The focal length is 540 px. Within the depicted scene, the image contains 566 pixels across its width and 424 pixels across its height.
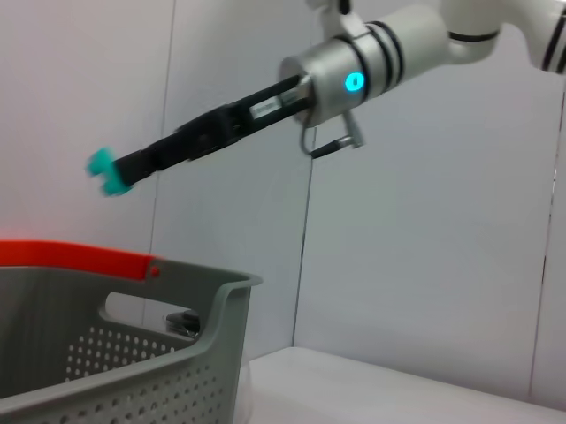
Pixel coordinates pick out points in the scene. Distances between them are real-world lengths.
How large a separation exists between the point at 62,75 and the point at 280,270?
20.19 inches

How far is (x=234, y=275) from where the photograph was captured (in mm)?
425

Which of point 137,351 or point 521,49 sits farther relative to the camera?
point 521,49

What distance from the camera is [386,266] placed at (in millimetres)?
923

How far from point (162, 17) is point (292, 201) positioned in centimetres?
40.6

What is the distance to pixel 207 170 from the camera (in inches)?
28.68

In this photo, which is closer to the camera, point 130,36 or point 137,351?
point 137,351

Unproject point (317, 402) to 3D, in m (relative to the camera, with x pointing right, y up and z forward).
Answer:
(0.052, -0.245, 0.710)

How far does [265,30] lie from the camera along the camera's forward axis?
81.6cm

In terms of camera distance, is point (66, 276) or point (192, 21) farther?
point (192, 21)

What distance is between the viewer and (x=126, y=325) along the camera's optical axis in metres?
0.483

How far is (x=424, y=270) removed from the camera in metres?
0.896

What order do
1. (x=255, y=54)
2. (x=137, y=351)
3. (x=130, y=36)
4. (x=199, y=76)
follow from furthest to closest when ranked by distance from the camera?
(x=255, y=54) → (x=199, y=76) → (x=130, y=36) → (x=137, y=351)

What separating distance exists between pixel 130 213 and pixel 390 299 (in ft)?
1.611

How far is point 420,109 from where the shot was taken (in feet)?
2.981

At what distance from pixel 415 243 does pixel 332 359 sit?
242 millimetres

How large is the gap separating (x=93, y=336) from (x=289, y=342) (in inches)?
21.00

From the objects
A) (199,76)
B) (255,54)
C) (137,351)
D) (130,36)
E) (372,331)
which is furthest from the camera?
(372,331)

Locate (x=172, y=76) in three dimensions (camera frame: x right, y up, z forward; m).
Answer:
(-0.127, 0.169, 0.652)

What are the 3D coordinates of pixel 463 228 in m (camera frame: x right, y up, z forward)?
(0.300, -0.020, 0.872)

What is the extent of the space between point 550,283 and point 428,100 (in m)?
0.345

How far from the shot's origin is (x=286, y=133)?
0.899m

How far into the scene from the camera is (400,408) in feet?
2.359
